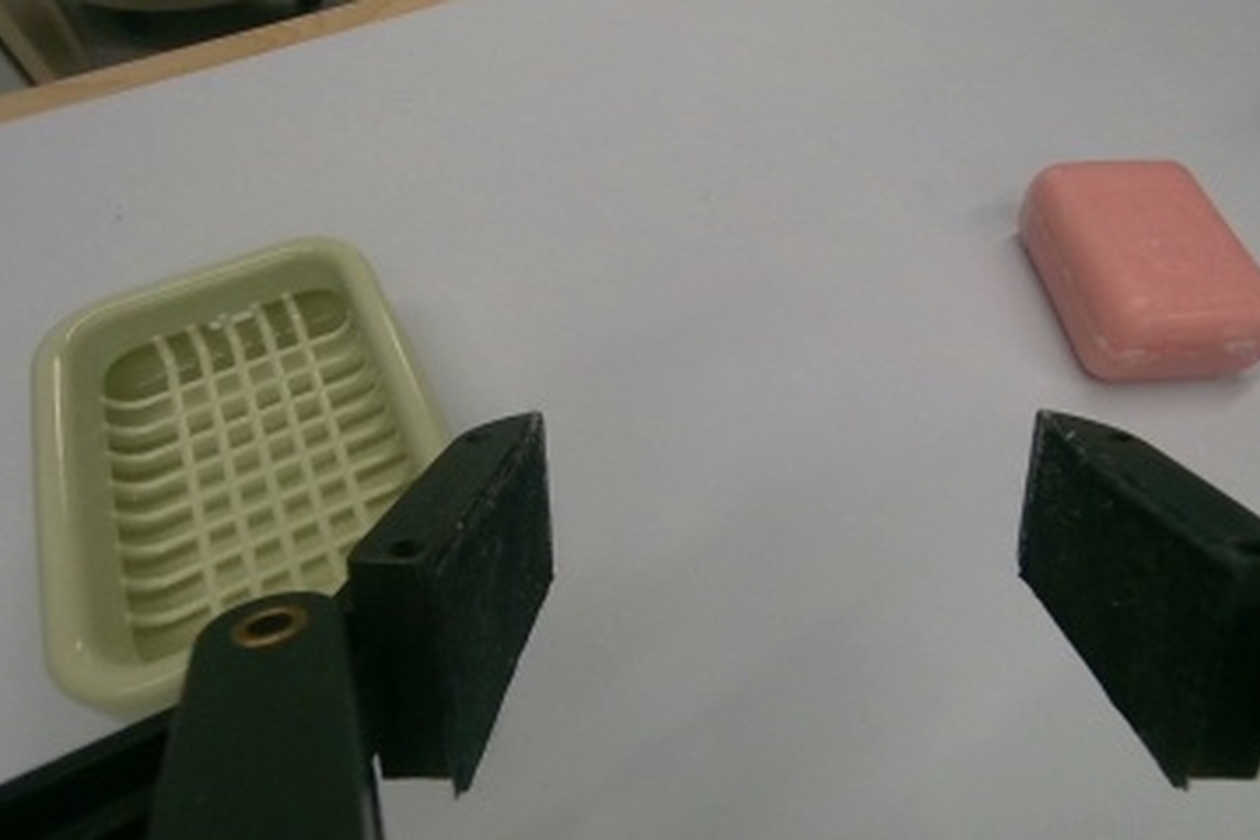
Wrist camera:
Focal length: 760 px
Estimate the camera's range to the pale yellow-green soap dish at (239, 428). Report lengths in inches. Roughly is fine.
roughly 8 inches

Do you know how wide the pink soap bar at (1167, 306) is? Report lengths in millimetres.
roughly 56 millimetres

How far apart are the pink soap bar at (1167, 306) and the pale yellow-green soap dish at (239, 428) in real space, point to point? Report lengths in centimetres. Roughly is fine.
roughly 26 centimetres

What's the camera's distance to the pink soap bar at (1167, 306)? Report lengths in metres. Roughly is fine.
roughly 0.21 metres

